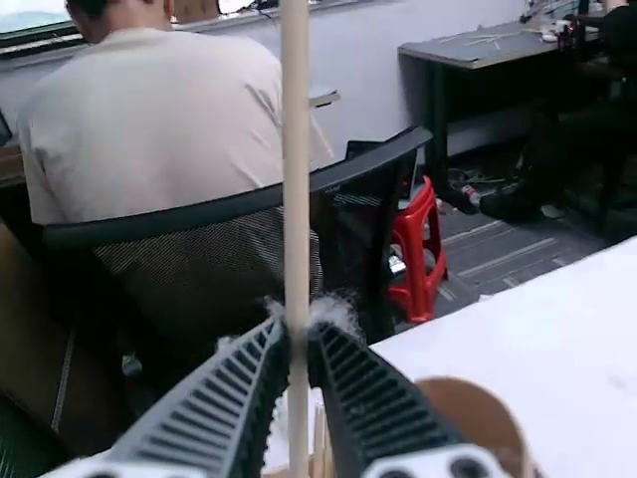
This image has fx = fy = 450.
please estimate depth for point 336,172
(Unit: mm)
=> 520 mm
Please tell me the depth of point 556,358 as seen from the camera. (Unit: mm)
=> 437 mm
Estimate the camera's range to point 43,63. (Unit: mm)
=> 1437 mm
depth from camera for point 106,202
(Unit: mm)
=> 644 mm
